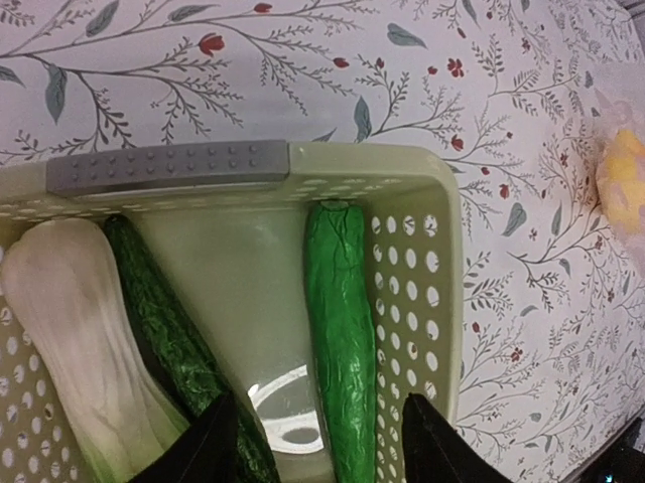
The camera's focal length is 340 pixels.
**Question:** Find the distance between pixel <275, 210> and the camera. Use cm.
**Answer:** 18.6 centimetres.

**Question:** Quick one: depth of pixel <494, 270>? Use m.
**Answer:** 0.233 metres.

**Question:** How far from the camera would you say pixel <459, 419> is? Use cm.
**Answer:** 23.1 centimetres.

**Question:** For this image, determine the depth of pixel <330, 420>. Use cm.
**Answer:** 18.1 centimetres.

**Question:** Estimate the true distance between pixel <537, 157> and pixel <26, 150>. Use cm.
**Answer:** 36.9 centimetres.

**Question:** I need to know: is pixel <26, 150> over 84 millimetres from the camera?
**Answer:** Yep.

